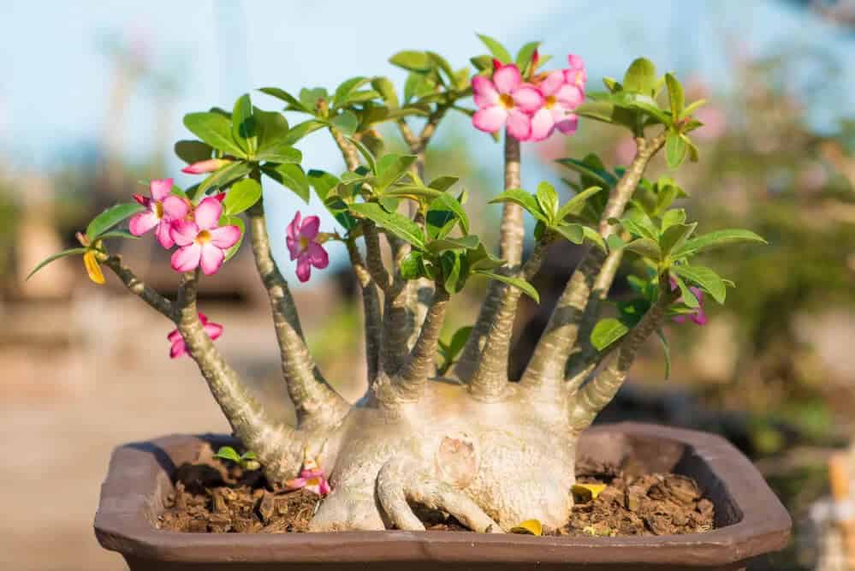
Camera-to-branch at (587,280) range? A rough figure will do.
94 cm.

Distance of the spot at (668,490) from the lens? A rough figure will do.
95 cm.

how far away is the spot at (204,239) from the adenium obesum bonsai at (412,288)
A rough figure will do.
15 cm.

